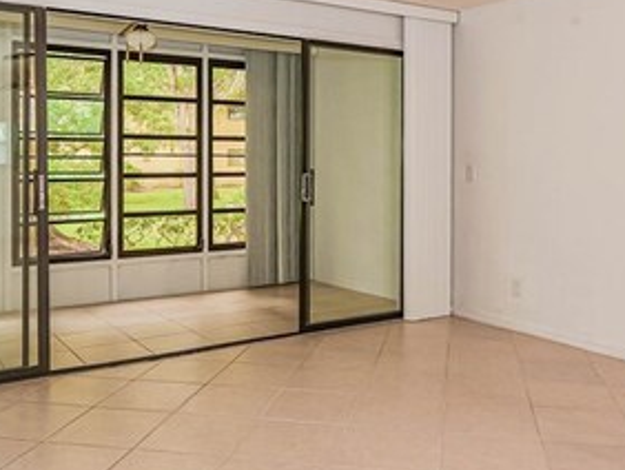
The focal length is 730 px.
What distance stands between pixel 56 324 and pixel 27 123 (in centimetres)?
215

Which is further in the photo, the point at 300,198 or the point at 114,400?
the point at 300,198

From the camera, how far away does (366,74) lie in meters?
6.05

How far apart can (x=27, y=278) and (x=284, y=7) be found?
2523 millimetres

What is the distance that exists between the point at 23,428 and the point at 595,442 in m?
2.76

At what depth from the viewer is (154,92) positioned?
7163mm

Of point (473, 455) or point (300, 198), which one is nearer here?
point (473, 455)

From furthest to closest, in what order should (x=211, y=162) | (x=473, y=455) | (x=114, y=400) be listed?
(x=211, y=162) → (x=114, y=400) → (x=473, y=455)

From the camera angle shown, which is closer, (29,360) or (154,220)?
(29,360)

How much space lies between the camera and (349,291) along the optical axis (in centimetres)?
646

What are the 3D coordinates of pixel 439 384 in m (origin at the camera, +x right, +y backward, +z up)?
(0.76, -4.38, -0.88)

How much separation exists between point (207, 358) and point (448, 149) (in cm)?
258

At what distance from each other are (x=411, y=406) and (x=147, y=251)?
12.8 feet

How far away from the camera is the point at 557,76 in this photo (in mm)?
5154

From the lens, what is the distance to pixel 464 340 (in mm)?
5374

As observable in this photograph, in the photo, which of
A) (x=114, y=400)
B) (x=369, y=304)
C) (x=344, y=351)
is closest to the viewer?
(x=114, y=400)

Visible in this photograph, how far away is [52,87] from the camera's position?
648cm

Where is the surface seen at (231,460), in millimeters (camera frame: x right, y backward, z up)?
(-354, -3330, -986)

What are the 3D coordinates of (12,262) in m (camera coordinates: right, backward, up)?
(-1.80, -4.49, -0.16)

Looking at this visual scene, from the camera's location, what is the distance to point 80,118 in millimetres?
6719

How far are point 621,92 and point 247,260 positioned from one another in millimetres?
4254

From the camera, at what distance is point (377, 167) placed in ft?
20.3

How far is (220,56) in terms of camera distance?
7420mm
